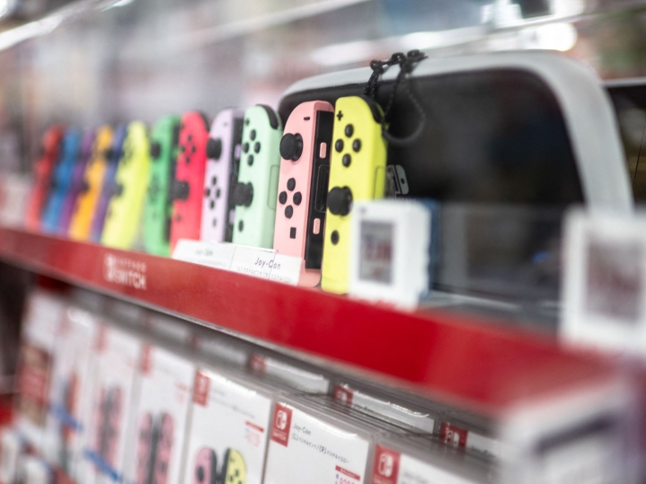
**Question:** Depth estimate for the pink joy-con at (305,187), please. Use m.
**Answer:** Depth: 0.602 meters.

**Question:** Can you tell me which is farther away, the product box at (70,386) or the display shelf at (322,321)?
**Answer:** The product box.

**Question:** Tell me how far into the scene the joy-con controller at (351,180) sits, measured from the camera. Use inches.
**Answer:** 22.5 inches from the camera.

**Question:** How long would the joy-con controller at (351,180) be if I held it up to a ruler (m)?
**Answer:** I'd guess 0.106 meters.

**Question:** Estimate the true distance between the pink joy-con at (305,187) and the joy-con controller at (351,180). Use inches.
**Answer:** They're about 1.5 inches apart.

